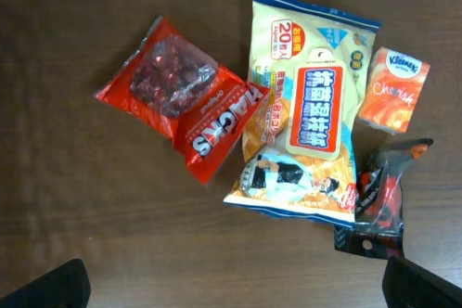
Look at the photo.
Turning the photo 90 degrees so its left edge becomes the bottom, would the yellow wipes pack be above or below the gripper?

above

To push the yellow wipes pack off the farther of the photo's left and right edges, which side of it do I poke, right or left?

right

